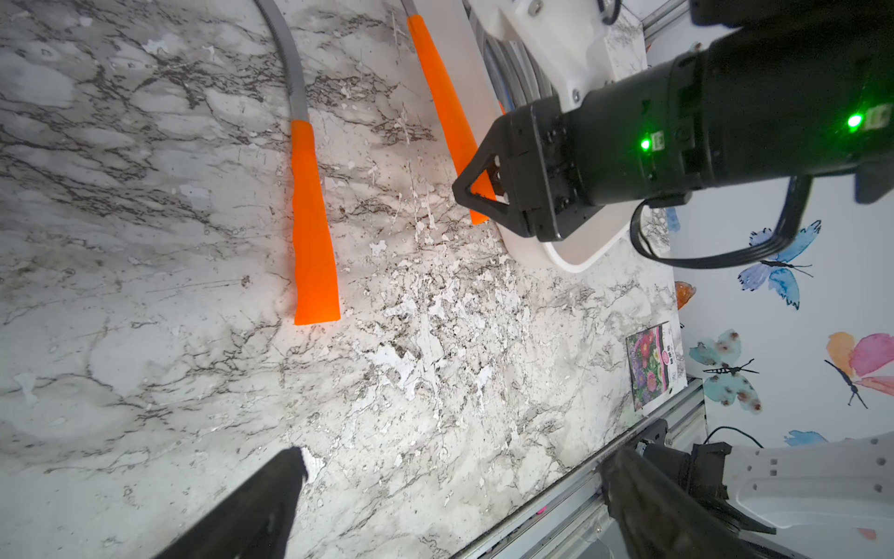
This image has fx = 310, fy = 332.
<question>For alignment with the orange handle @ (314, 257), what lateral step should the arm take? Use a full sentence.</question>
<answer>Compared with the fingertips, the orange handle @ (314, 257) sits off to the side by 9.9cm left.</answer>
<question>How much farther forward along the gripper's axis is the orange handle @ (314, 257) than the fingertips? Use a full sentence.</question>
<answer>To be level with the orange handle @ (314, 257), the gripper must still advance 15.0cm.</answer>
